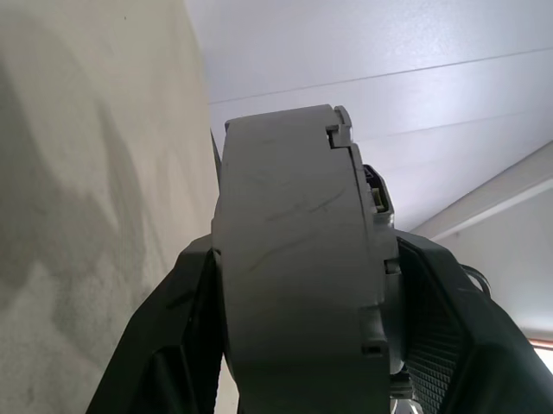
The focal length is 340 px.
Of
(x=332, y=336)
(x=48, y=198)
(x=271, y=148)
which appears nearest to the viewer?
(x=332, y=336)

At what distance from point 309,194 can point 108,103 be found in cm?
18.9

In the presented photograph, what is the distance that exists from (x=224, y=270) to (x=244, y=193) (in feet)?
0.063

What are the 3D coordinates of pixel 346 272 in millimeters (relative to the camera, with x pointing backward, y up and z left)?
(-70, -13, -14)

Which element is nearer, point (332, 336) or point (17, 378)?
point (332, 336)

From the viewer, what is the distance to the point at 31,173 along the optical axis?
127 mm

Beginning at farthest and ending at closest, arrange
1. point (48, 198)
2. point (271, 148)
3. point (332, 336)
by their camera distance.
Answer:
point (48, 198), point (271, 148), point (332, 336)

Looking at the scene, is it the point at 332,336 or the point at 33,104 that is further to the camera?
the point at 33,104

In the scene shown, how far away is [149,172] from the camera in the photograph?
0.883 ft

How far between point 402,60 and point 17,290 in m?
0.866

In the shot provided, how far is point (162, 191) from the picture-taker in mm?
296

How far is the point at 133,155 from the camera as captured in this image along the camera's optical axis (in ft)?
0.793

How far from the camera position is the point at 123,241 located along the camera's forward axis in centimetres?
19.6

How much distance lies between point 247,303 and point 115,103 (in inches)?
8.18

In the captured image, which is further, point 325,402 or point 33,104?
point 33,104

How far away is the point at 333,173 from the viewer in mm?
81

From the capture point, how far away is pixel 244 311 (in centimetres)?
6.9

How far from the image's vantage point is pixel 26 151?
12.7cm

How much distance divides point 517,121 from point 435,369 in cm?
111.9

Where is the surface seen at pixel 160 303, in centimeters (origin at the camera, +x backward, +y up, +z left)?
(-6.6, -1.8, 2.2)

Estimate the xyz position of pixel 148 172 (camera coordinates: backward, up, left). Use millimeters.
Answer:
(-267, 28, 101)

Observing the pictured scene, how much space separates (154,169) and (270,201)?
0.231 metres

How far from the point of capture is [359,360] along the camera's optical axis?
0.215 ft
